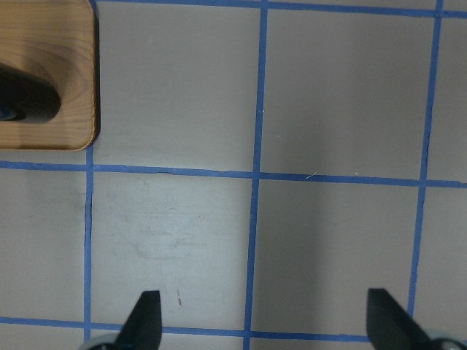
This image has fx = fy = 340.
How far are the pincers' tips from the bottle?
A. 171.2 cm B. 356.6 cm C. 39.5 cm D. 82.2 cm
C.

